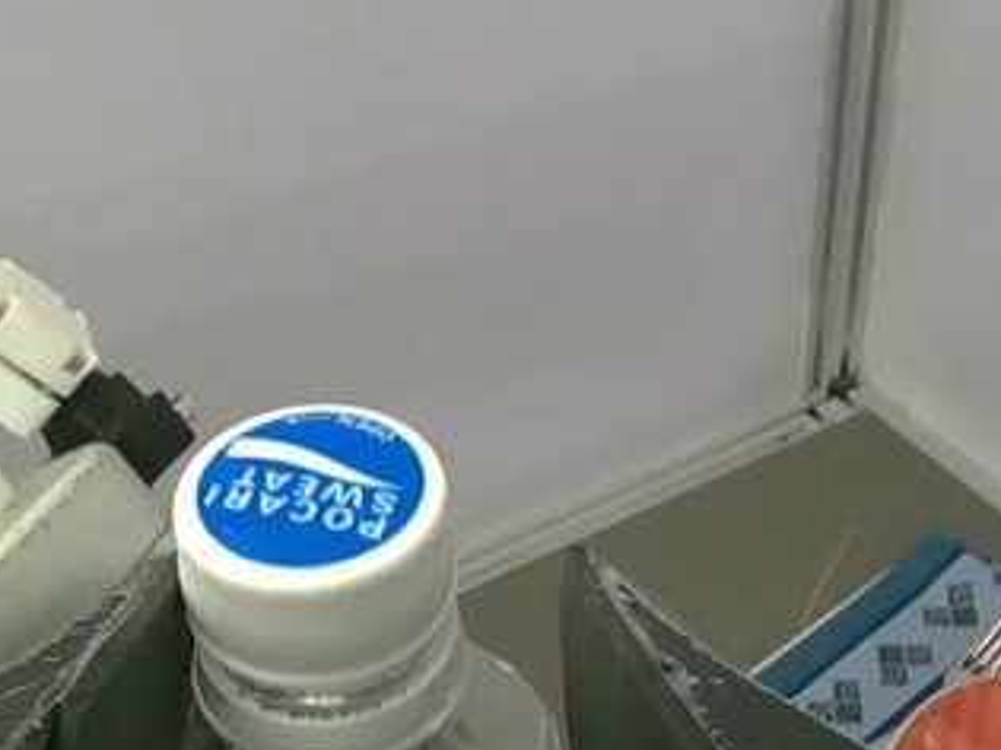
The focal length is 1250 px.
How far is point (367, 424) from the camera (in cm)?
13.5
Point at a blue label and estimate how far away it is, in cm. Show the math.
Pixel: (313, 487)
Opposite edges: (198, 489), (424, 489)
Size in pixels = 424 − 198 = 226 px
Real size ≈ 2.3 cm
Distance from the camera = focal length × real size / size in pixels = 1250 × 2.3 / 226 = 12.7 cm
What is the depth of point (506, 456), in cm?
88.2
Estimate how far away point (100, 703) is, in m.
0.103
